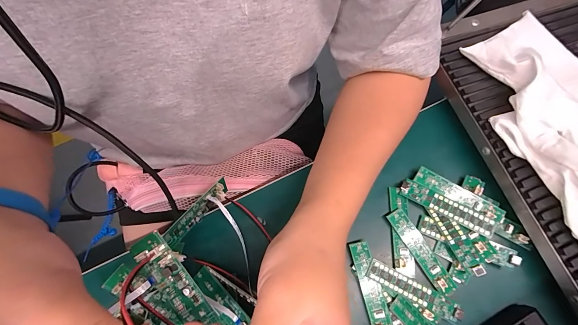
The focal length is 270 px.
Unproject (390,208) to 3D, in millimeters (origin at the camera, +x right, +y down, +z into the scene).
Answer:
(100, 45, 266)

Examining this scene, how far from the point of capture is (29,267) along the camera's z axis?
0.379 ft

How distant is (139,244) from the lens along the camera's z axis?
0.583ft

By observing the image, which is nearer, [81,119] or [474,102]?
[81,119]

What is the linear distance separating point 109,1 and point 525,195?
0.346m

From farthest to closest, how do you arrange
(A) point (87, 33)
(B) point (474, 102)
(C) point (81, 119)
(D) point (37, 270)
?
1. (B) point (474, 102)
2. (C) point (81, 119)
3. (A) point (87, 33)
4. (D) point (37, 270)

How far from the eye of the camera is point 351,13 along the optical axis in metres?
0.226

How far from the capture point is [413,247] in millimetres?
251

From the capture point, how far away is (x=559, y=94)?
8.80 inches

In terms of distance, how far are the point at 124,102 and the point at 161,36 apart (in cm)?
6.4

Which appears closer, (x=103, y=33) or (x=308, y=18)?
(x=103, y=33)

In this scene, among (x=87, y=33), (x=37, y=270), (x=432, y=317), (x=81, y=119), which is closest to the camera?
(x=37, y=270)

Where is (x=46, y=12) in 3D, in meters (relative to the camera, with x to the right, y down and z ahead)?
(-0.145, -0.089, 0.161)

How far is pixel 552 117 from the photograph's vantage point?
0.724 ft

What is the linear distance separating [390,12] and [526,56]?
0.448 ft

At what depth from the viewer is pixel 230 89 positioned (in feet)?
0.750

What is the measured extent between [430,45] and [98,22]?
0.256 metres

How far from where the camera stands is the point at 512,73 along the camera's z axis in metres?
0.245

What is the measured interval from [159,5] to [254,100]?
0.318ft

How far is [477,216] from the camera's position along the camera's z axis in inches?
9.70

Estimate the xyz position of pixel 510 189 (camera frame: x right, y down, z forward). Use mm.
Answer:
(199, 24, 242)

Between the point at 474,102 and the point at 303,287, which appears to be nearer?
the point at 303,287

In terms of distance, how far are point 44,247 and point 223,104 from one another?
161mm
